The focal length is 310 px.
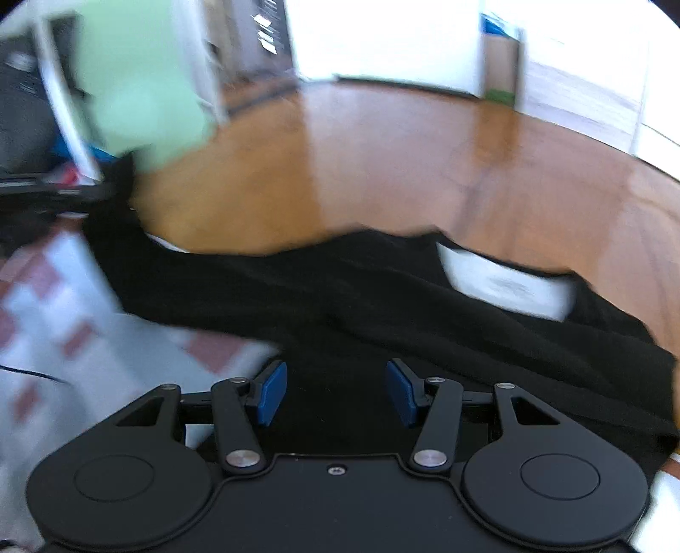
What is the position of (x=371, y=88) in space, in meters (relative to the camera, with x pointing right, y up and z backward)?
(0.141, 0.795, -1.020)

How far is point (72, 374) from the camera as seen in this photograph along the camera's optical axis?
28.4 cm

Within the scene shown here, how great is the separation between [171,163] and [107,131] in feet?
0.678

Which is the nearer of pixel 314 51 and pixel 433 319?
pixel 433 319

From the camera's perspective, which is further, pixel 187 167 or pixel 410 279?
pixel 187 167

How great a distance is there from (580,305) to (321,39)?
1486 millimetres

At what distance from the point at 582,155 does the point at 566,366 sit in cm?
67.3

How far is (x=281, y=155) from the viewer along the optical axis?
605 millimetres

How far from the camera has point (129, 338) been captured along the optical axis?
31.5cm

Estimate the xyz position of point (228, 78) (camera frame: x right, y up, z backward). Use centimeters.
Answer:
(-75.9, 155.5, -177.7)

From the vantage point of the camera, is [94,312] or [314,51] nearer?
[94,312]

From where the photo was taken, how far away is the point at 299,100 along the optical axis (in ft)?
3.133

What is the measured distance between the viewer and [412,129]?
2.132 feet

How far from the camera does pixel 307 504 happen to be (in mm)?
46

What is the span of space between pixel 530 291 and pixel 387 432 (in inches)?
8.61

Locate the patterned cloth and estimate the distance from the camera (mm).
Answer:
[85,340], 320 mm

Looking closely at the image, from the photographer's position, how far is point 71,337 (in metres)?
0.325

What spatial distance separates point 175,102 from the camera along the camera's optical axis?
684 millimetres
